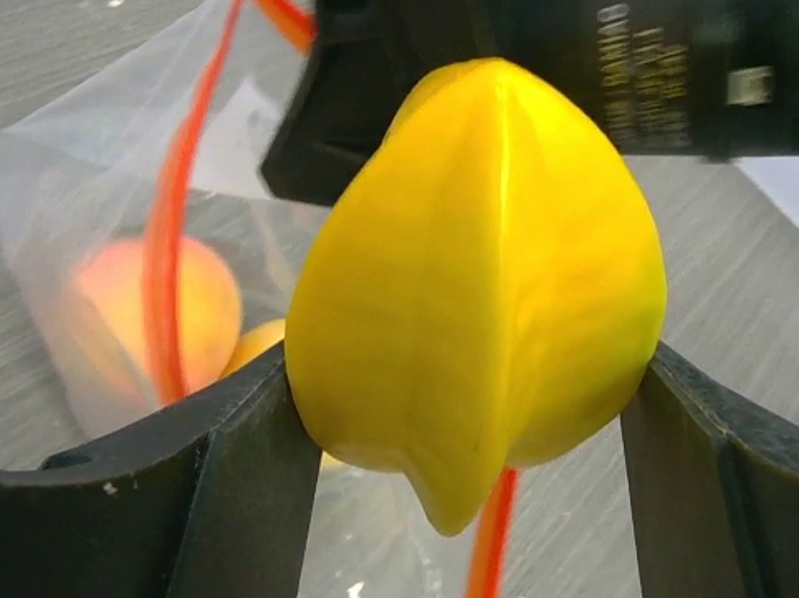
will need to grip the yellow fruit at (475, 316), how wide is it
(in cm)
6.3 cm
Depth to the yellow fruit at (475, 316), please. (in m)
0.097 m
